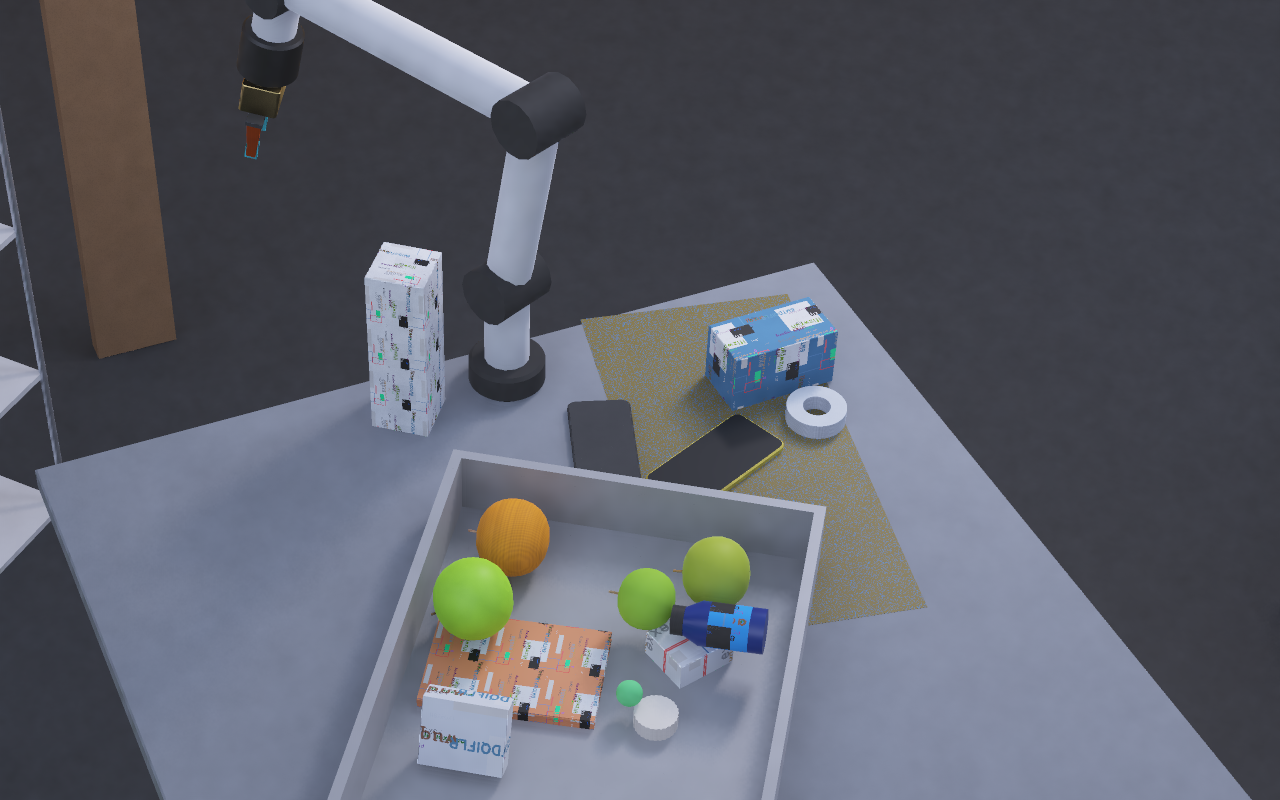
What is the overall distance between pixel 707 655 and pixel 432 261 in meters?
0.523

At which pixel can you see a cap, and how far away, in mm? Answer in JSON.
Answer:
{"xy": [655, 718], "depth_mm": 2295}

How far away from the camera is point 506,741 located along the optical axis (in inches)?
87.97

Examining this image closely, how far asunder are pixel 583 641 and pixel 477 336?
170.6 centimetres

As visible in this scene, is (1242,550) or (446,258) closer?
(1242,550)

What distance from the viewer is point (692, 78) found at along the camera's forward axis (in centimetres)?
464.2

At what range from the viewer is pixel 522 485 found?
2.492 metres

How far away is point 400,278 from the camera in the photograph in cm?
248.4

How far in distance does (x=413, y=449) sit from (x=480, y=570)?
1.006 ft

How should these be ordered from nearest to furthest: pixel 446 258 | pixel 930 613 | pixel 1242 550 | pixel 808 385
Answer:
pixel 930 613, pixel 808 385, pixel 1242 550, pixel 446 258

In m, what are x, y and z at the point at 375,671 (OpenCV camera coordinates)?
(-0.254, 0.261, 2.255)

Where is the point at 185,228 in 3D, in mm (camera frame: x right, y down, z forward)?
(-819, -309, 4223)

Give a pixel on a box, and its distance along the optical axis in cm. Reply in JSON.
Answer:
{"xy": [770, 353], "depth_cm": 263.3}

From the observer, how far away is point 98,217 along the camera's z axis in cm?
376.2

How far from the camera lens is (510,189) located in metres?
2.466

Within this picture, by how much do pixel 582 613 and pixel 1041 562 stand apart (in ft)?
1.634

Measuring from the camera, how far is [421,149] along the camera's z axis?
4.430 meters

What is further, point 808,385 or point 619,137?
point 619,137

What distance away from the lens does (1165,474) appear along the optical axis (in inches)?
150.95
